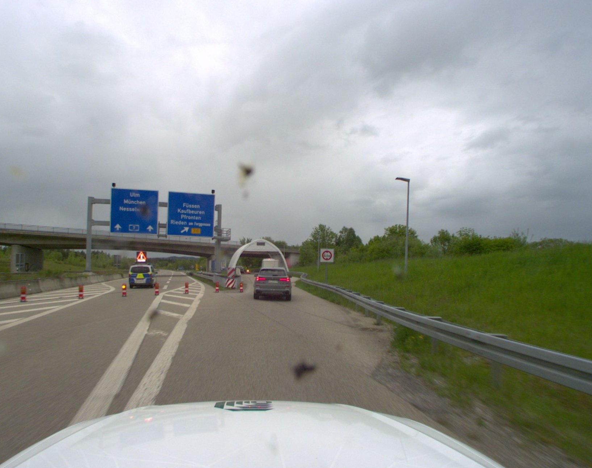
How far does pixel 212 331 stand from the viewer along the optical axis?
27.0ft

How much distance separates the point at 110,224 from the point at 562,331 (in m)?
38.4

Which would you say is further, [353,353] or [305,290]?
[305,290]

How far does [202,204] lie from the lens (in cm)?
3994

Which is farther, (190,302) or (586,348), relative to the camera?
(190,302)

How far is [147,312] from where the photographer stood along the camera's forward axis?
11.4 metres

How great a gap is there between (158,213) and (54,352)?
3482 centimetres

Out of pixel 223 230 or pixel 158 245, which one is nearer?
pixel 223 230

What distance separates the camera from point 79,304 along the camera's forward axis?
1386 cm

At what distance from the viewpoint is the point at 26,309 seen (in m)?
11.9

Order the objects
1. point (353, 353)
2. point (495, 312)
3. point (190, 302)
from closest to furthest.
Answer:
point (353, 353)
point (495, 312)
point (190, 302)

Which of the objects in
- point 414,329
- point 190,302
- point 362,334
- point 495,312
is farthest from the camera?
point 190,302

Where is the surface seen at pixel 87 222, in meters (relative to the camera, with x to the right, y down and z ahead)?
(-23.62, -1.37, 36.50)

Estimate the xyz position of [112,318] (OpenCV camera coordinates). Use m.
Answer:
(-5.70, 2.55, 9.88)

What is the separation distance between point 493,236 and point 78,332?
34809 mm

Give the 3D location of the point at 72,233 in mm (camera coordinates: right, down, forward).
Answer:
(-43529, -375, 62126)

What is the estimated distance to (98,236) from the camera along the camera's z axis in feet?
207

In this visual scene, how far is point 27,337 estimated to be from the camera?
6.79 meters

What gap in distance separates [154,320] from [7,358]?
4696mm

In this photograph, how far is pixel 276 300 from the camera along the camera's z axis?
18.2 metres

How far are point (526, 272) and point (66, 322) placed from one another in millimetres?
17071

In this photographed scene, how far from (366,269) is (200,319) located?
76.4 ft

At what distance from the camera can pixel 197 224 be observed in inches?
1555
